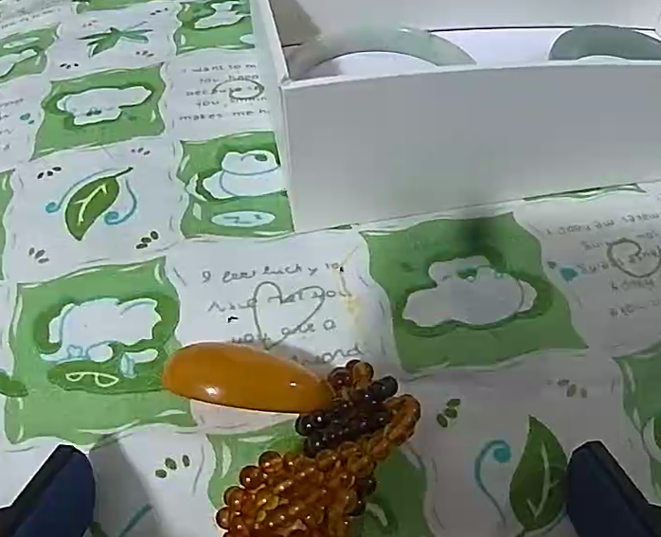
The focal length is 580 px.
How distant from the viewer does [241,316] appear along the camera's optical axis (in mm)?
133

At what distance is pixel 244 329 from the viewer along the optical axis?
0.13 m

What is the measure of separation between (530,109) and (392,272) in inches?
2.07

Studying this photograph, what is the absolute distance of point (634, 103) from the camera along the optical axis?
0.14 m

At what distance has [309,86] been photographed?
4.61 inches

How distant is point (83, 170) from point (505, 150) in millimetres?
120

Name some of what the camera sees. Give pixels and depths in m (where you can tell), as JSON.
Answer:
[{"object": "amber bead bracelet", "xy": [317, 485]}, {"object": "oval amber stone", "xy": [248, 377], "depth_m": 0.110}]

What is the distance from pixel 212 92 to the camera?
187mm

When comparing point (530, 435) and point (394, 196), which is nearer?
point (530, 435)

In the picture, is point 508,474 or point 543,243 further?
point 543,243

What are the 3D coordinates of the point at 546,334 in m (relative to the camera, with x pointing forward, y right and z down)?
(0.130, 0.051, 0.015)

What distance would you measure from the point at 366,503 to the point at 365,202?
7.3cm

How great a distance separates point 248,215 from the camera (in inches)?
6.02

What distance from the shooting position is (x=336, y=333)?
130 millimetres

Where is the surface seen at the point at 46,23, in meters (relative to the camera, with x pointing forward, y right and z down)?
(0.225, -0.128, -0.112)

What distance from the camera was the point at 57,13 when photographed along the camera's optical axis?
23.0 cm

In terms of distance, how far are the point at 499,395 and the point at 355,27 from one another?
5.74 inches

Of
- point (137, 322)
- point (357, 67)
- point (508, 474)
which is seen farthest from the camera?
point (357, 67)
